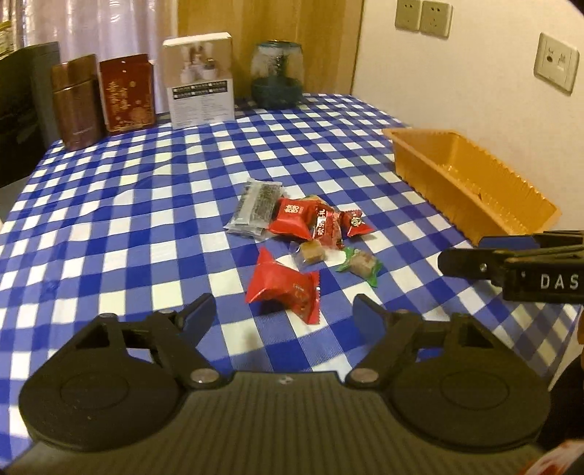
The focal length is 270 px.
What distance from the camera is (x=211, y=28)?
491 millimetres

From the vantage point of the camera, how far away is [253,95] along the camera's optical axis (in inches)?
22.75

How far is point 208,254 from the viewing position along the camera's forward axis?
0.866ft

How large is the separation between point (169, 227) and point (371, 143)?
1.289ft

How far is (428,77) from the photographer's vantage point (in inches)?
19.40

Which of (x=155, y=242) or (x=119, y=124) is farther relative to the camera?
(x=119, y=124)

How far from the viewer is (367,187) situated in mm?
368

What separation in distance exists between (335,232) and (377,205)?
0.098m

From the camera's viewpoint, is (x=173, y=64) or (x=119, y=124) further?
(x=119, y=124)

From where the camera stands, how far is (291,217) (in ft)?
0.895

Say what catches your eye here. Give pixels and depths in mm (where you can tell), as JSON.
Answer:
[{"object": "wall", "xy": [474, 73], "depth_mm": 379}, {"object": "brown candy", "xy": [311, 253], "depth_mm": 258}, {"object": "red packet", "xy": [283, 287], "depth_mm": 200}, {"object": "red box", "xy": [127, 93], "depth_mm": 435}, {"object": "dark glass jar", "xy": [277, 73]}, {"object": "brown tin", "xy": [75, 106], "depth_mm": 381}]

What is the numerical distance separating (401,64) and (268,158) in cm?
46.5

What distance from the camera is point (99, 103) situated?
0.428m

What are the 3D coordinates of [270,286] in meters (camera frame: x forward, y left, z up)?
(0.198, 0.010, -0.041)

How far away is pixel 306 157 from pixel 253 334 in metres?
0.302

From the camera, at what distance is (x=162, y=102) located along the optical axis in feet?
1.835

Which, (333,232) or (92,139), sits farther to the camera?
(92,139)

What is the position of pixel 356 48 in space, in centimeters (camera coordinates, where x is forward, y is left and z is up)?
(66.0, -21.7, 54.6)
